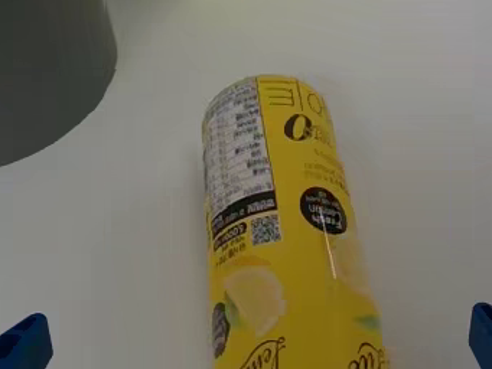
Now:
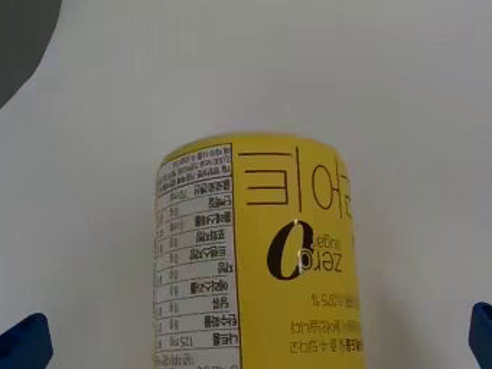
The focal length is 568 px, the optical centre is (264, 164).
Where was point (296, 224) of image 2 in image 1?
[300, 115]
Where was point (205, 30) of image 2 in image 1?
[222, 71]
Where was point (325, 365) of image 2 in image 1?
[327, 187]
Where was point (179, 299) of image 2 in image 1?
[227, 160]
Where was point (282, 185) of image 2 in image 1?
[289, 96]
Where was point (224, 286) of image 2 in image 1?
[258, 144]
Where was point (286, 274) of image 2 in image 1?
[297, 137]
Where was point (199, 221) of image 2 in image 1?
[238, 117]
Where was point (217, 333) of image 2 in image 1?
[255, 169]
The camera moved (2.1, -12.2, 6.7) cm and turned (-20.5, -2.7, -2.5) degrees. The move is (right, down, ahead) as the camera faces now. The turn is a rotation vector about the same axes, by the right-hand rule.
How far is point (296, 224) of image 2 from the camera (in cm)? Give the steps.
Match in image 1: (300, 115)
Lens distortion: small
With the camera's turn undone = (300, 115) rotated by (20.5, 2.7, 2.5) degrees = (340, -104)
Shift in y = -104 - 224 = -328 px
Pixels from centre = -104 - 164 = -268 px
Depth = (focal length * move down - pixels from centre * move ahead) / shift = (568 * (-12.2) - (-268) * 6.7) / (-328) = (-6929.6 - (-1795.6)) / (-328) = -5134 / (-328) = 15.7 cm
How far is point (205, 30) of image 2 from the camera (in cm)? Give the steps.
Match in image 1: (222, 71)
Lens distortion: small
With the camera's turn undone = (222, 71) rotated by (20.5, 2.7, 2.5) degrees = (255, -162)
Shift in y = -162 - 30 = -192 px
Pixels from centre = -162 - 164 = -326 px
Depth = (focal length * move down - pixels from centre * move ahead) / shift = (568 * (-12.2) - (-326) * 6.7) / (-192) = (-6929.6 - (-2184.2)) / (-192) = -4745.4 / (-192) = 24.7 cm
